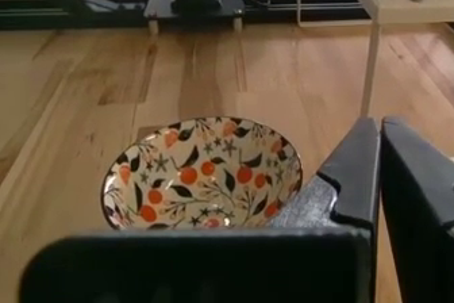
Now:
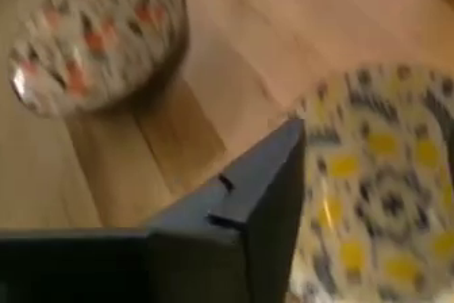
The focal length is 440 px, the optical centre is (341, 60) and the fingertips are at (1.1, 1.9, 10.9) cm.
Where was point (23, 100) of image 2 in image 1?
[104, 201]
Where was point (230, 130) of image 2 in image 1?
out of view
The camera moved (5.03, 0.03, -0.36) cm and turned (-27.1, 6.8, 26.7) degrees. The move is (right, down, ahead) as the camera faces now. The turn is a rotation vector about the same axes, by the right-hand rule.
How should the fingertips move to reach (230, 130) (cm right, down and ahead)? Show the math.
In image 1: out of view, so can't triangulate
Estimated depth ≈ 28.9 cm
Right of the camera = (x − centre x) × depth ÷ focal length = (230 − 341) × 28.9 ÷ 440 = -7.3 cm
Down from the camera = (y − centre y) × depth ÷ focal length = (130 − 60) × 28.9 ÷ 440 = 4.6 cm
From the fingertips = (right, down, depth) − fingertips = (-7.3, 4.6, 28.9) − (1.1, 1.9, 10.9) = (-8.4, 2.7, 18.0) cm
Between the fingers? no
